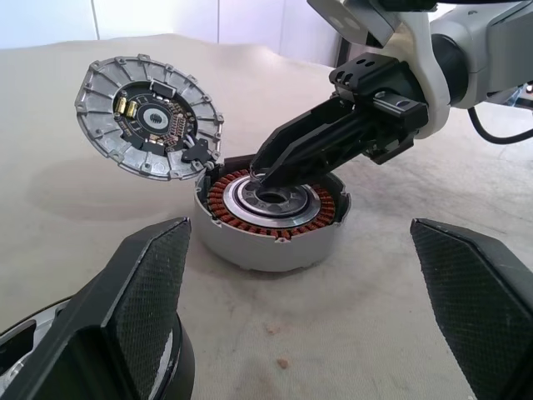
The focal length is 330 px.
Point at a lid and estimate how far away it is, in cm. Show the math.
Location: (145, 114)
Edges: (80, 89), (219, 146)
Span in the image = sqrt((219 - 80)^2 + (146 - 89)^2) = 150 px
Actual span: about 7.6 cm
Depth = focal length * actual span / span in the image = 330 * 7.6 / 150 = 16.7 cm
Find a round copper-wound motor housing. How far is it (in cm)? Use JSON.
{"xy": [254, 246], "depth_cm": 15.7}
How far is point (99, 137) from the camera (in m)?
0.15
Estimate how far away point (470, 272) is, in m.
0.07
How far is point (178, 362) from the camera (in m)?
0.10
